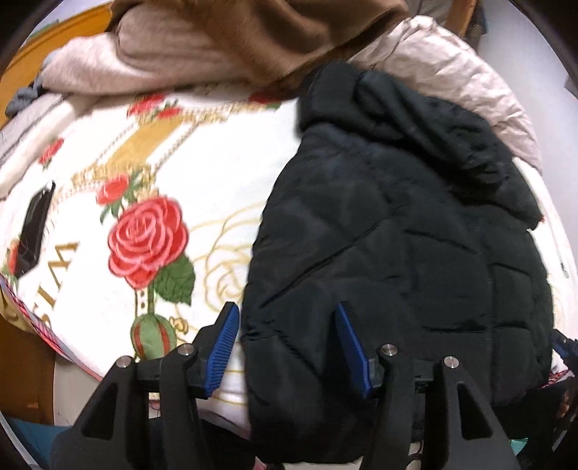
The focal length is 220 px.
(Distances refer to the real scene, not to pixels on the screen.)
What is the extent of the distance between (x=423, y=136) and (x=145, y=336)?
1.155ft

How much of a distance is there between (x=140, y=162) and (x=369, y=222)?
28.0 cm

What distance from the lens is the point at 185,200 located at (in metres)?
0.209

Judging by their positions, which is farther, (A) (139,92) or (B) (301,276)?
(A) (139,92)

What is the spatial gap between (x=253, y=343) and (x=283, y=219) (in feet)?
0.284

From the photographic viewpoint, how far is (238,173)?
23.4 cm

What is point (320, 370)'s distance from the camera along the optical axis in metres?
0.106

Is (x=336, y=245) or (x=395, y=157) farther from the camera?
(x=395, y=157)

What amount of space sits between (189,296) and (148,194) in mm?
131

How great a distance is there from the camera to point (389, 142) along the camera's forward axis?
9.24 inches

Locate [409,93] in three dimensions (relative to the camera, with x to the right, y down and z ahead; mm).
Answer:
(153, -192, 196)

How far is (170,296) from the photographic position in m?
0.158

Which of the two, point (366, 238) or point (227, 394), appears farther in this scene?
point (366, 238)

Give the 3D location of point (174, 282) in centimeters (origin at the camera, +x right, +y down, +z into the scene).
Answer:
(-9.2, 3.0, 16.4)

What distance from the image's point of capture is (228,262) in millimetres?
179

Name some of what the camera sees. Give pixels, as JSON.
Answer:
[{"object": "black jacket", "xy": [397, 235]}]

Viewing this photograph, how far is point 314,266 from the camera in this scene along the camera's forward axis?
13.6 centimetres

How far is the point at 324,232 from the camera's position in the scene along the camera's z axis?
15.0 cm
